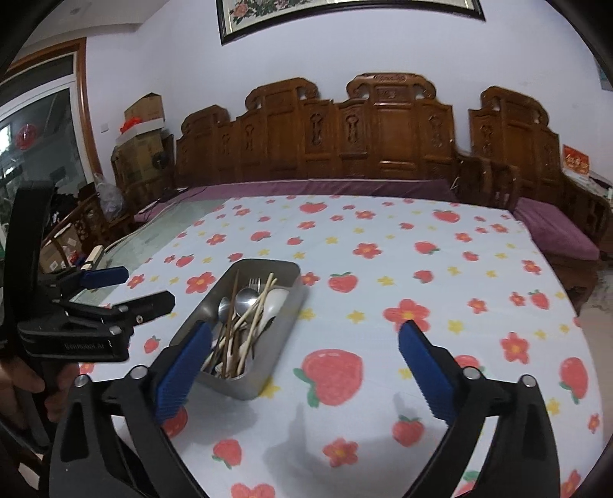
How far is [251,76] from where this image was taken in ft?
4.086

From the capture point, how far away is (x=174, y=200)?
4.858 feet

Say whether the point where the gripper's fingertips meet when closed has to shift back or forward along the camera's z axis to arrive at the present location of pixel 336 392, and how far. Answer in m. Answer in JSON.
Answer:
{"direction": "forward", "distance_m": 0.104}

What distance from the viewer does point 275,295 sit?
0.345 m

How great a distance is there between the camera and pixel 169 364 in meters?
0.075

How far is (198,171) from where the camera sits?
1.695m

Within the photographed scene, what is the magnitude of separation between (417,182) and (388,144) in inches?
10.64

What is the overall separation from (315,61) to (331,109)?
36.1 cm

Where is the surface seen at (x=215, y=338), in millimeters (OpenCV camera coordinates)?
(-131, 118, 315)

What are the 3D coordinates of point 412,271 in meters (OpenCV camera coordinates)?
(0.190, 0.023, 0.389)

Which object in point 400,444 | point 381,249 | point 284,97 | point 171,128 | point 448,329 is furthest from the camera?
point 171,128

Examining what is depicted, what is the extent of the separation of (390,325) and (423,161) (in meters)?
1.146

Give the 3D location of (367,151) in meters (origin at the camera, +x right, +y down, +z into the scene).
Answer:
(0.353, -0.607, 1.208)

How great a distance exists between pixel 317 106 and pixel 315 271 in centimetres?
122.6

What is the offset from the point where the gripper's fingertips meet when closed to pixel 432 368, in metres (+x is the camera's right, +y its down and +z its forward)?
(0.050, 0.008, -0.052)

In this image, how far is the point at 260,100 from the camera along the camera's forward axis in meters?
1.304

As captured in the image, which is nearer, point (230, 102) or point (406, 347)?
point (406, 347)

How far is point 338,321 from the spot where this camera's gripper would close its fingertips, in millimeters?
207

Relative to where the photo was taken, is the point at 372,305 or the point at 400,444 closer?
the point at 400,444

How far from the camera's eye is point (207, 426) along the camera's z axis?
0.669 ft

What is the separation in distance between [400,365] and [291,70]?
1618 mm

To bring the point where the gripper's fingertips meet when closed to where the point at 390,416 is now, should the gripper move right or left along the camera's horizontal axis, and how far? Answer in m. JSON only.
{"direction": "right", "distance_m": 0.090}

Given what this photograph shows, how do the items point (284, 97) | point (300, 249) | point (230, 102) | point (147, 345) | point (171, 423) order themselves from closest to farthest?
1. point (171, 423)
2. point (147, 345)
3. point (300, 249)
4. point (284, 97)
5. point (230, 102)

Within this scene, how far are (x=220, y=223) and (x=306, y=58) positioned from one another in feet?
4.037

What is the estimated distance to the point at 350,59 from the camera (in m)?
1.005

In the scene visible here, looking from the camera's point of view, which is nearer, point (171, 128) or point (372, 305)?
point (372, 305)

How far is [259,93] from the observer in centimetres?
127.9
